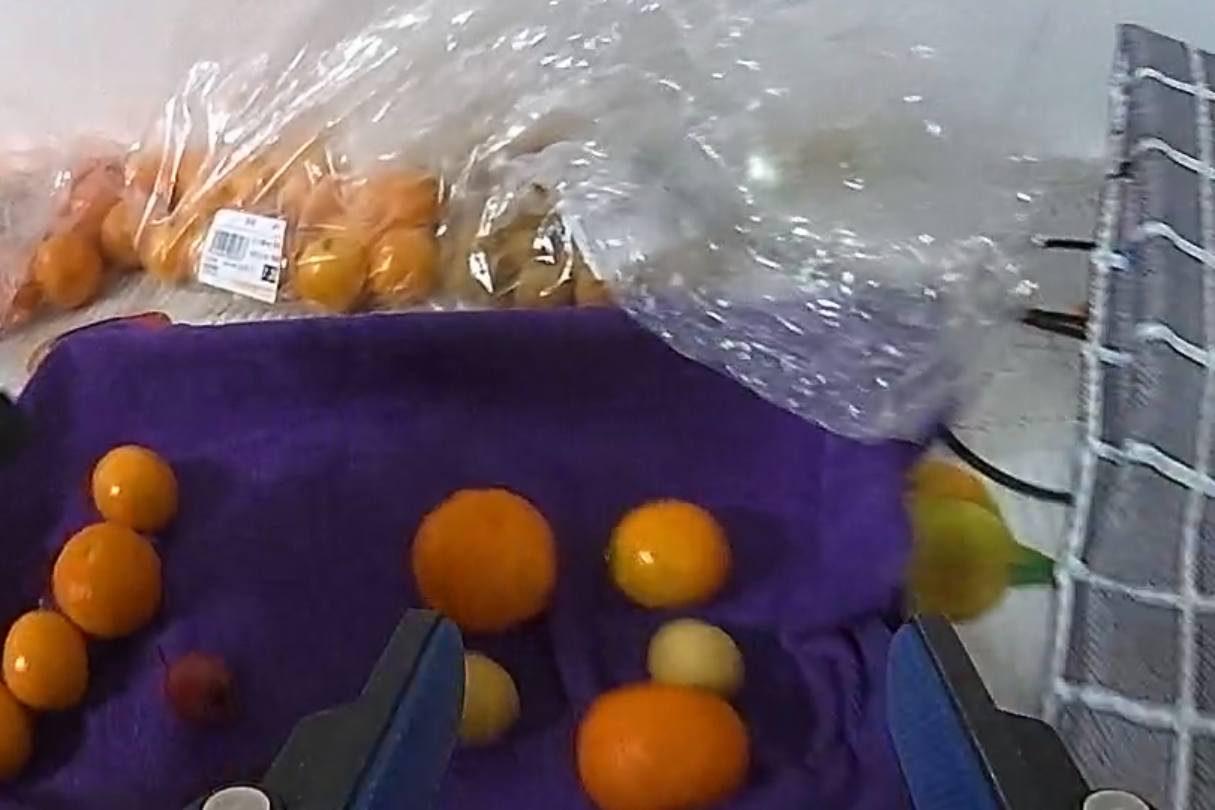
If a grasp were aimed at the exact centre of this view, on which side of the tangerine near 104,577 would the gripper close, right or left? right
Starting at the yellowish fruit near 686,650 in the picture, which horizontal direction leads away from the tangerine near 104,577, left or right? right
Which horizontal direction in the image must a gripper holding the orange near 487,550 go to deliver it to the yellowish fruit near 686,650, left or right? right
